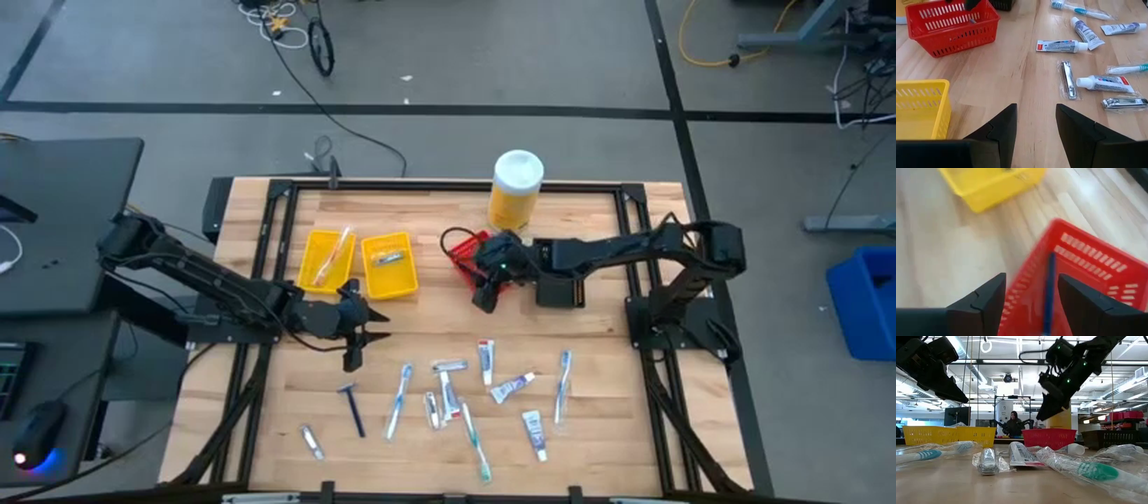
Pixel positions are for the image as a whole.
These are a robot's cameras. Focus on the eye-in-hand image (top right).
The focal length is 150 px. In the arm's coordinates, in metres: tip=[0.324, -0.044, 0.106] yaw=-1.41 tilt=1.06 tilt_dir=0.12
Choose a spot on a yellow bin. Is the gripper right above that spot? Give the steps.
Yellow bin: pixel (907, 110)
Where the gripper would land: (1025, 156)
Gap right in the picture ≈ -0.172 m
Gap up in the picture ≈ 0.057 m
Picture right, in the arm's axes = (cos(yaw), sin(yaw)) = (cos(-1.41), sin(-1.41)) = (0.160, -0.987)
Picture up, in the arm's axes = (-sin(yaw), cos(yaw)) = (0.987, 0.160)
Move = gap right · picture right + gap up · picture up = -0.172 · (0.160, -0.987) + 0.057 · (0.987, 0.160) = (0.029, 0.179) m
Goal = tip + move = (0.324, -0.044) + (0.029, 0.179) = (0.353, 0.135) m
Length of the move = √(0.029² + 0.179²) = 0.181 m
Lined up (within 0.02 m)? 0.181 ≥ 0.02, so no
